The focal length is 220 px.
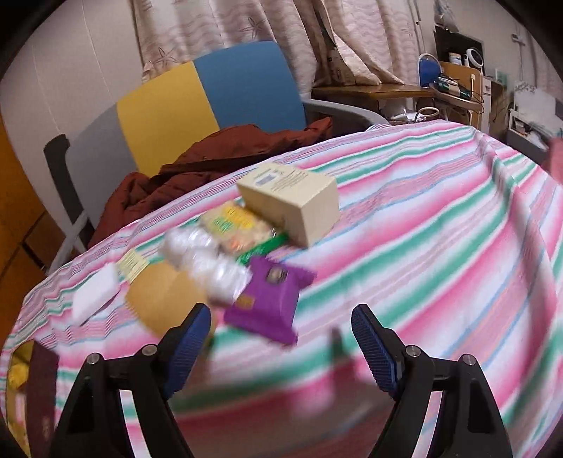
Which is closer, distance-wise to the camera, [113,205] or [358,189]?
[358,189]

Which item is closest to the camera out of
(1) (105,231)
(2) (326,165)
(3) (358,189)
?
(3) (358,189)

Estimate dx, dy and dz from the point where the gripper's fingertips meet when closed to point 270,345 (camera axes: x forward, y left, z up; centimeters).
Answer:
(1.6, 0.8, -3.4)

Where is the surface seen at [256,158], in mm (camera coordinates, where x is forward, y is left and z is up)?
(412, 48, 180)

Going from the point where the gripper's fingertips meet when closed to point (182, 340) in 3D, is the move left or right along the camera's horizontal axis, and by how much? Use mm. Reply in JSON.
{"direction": "left", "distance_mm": 42}

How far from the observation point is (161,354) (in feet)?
0.22

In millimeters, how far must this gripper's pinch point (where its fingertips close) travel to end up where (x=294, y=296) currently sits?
23

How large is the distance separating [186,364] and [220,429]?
0.08 metres

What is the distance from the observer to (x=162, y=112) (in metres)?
0.65

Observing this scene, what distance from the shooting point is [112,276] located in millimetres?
221

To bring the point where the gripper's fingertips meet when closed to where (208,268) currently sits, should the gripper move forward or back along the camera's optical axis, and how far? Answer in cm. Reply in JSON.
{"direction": "forward", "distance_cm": 3.6}

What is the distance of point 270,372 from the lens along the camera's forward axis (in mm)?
130

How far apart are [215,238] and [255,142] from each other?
1.123ft

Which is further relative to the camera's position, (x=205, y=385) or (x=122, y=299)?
(x=122, y=299)

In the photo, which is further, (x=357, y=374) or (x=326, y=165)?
(x=326, y=165)

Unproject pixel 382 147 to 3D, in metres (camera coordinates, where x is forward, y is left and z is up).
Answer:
(0.314, -0.175, 0.169)

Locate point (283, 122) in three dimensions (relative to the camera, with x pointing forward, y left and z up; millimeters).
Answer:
(813, -12, 525)

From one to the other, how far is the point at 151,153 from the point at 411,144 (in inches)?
34.69

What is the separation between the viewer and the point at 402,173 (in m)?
0.25

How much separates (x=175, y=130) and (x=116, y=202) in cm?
43.0

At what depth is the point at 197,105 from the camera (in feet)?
2.23

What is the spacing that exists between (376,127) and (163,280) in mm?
599

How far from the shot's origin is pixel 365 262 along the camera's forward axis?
0.17 metres

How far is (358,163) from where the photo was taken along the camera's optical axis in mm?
292

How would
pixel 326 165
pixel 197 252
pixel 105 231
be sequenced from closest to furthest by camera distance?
1. pixel 197 252
2. pixel 326 165
3. pixel 105 231

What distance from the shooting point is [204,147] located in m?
0.46

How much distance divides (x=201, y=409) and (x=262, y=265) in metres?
0.12
